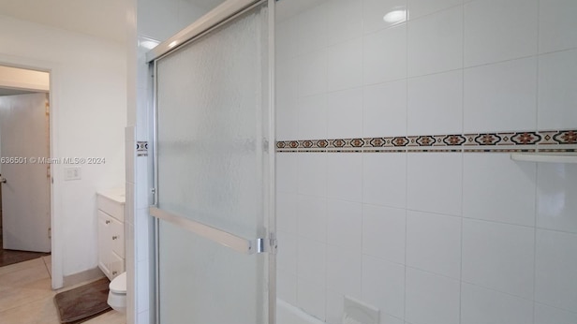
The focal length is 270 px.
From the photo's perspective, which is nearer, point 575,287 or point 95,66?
point 575,287

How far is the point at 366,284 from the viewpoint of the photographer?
5.03ft

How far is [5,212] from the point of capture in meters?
3.39

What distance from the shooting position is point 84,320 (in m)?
2.02

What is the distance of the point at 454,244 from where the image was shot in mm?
1221

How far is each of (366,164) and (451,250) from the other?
56 centimetres

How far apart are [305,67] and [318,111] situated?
323 mm

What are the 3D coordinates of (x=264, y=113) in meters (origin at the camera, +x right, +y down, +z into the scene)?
(-0.08, -0.16, 0.90)

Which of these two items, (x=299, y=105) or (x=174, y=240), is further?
(x=299, y=105)

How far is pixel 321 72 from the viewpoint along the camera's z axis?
5.71ft

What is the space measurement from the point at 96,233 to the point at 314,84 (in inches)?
99.3

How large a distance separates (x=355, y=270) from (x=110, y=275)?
7.01 ft

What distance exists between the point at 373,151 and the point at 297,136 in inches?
23.3

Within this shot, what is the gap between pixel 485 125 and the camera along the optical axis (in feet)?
3.73

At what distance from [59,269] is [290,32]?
2.83m

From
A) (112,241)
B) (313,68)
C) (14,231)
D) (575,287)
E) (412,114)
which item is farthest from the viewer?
(14,231)

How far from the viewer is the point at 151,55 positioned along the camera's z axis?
1.45 m

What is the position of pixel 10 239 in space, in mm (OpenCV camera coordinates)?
(-3432, 954, 3349)

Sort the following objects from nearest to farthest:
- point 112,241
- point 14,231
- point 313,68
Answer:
point 313,68
point 112,241
point 14,231

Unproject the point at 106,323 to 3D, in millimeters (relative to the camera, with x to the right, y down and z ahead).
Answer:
(-1343, 1189, 2009)

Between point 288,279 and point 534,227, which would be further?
point 288,279

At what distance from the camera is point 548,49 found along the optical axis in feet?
3.27

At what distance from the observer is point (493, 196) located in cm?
112
